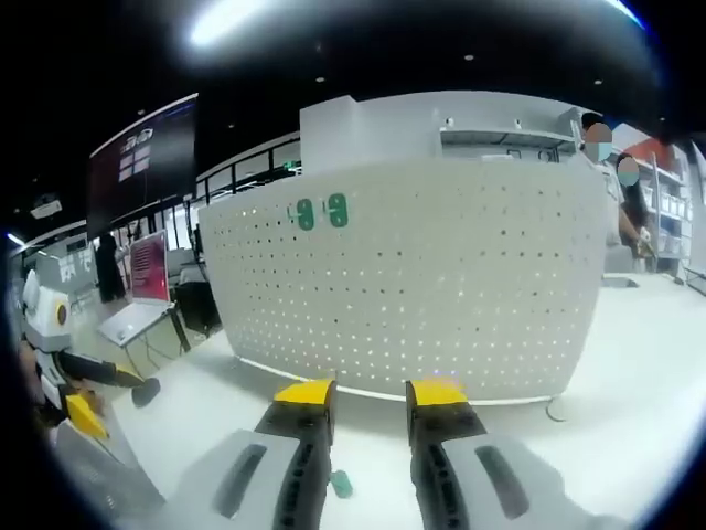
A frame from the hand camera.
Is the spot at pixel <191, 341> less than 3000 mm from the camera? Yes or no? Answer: yes
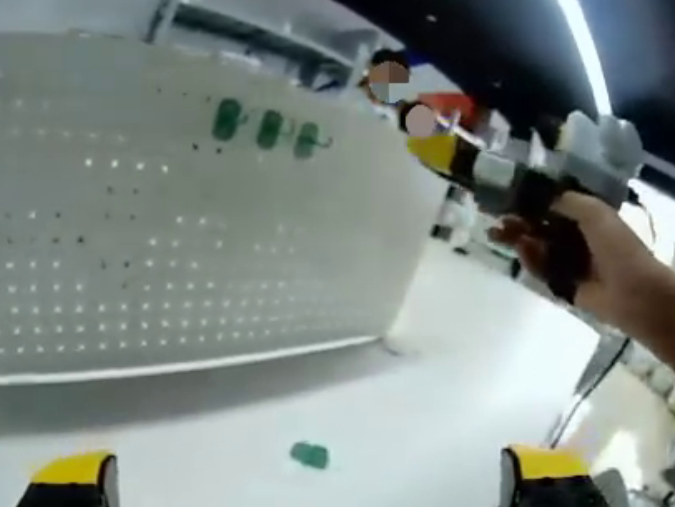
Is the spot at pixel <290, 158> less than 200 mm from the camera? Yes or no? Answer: no
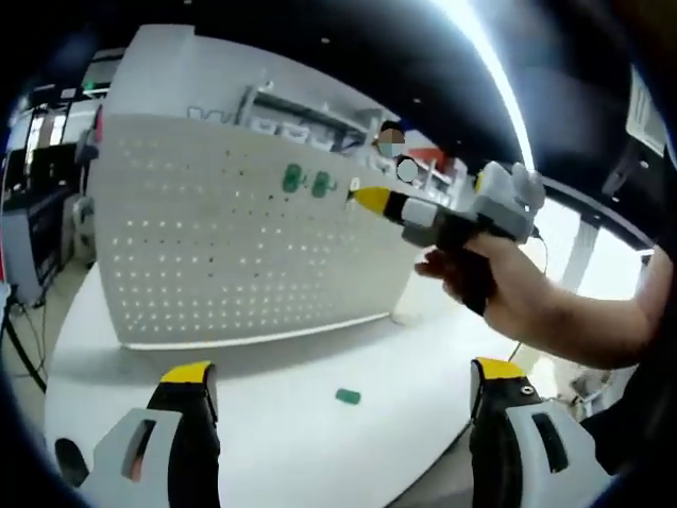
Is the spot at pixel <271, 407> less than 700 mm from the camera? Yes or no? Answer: yes
